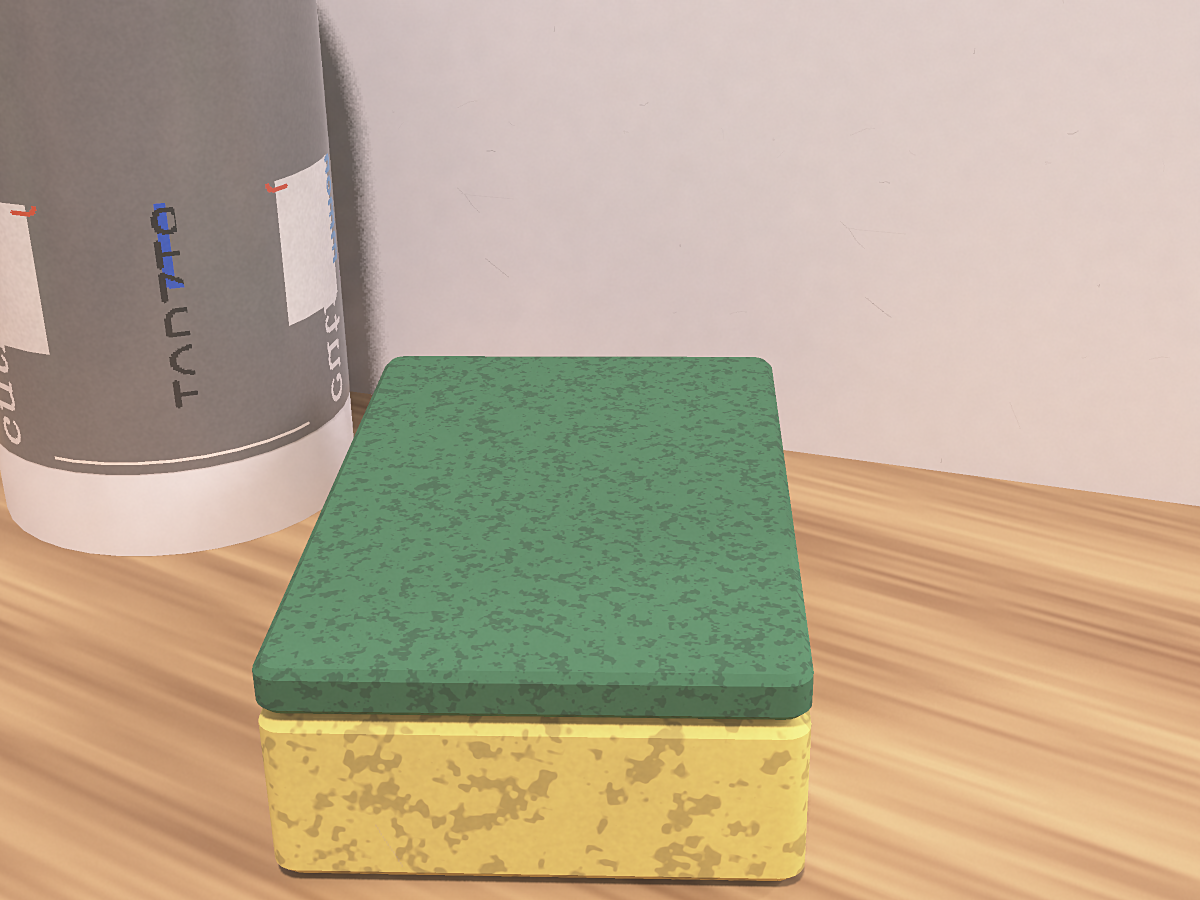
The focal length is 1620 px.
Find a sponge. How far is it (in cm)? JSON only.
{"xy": [547, 630], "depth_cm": 18.8}
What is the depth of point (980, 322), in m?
0.28
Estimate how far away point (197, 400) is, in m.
0.26
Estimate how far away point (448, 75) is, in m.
0.30
